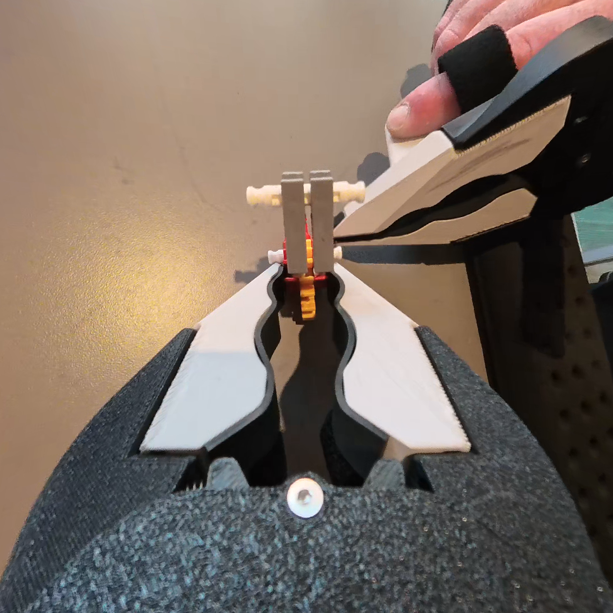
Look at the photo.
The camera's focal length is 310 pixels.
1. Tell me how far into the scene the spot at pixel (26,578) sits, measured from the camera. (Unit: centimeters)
4.8 centimeters
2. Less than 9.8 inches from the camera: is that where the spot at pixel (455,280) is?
yes
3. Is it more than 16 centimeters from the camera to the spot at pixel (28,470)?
no
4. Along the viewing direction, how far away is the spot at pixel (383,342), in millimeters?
89 millimeters
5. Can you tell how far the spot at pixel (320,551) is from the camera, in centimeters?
4.6 centimeters
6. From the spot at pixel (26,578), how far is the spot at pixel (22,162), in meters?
0.141 meters
